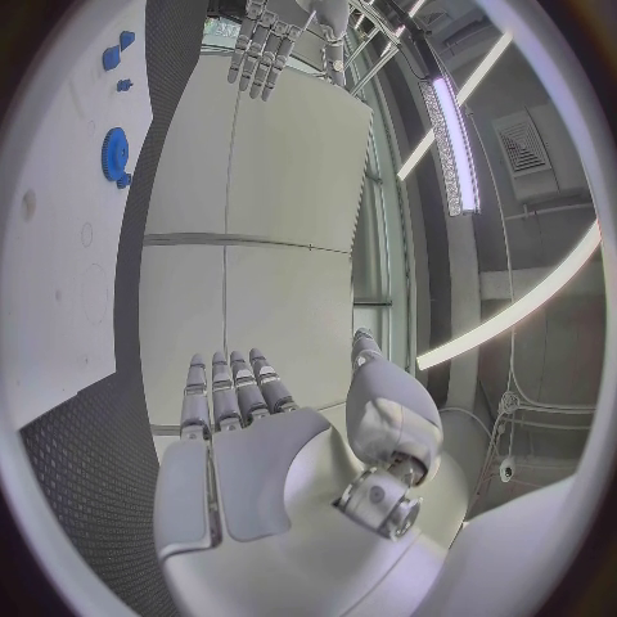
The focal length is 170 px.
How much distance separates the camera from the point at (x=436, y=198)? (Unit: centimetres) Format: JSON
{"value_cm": 155.1}
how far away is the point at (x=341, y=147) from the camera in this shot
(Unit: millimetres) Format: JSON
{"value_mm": 969}
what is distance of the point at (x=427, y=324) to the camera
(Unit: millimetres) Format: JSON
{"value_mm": 1705}
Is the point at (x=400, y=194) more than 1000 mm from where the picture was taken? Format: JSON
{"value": true}
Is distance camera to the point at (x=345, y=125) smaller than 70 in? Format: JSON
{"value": true}
